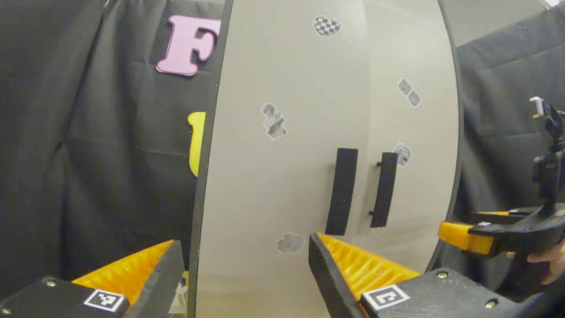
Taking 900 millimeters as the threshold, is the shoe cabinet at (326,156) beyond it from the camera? No
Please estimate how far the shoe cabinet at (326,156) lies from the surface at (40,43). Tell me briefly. Just about 972 millimeters.
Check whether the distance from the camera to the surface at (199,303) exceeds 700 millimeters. No
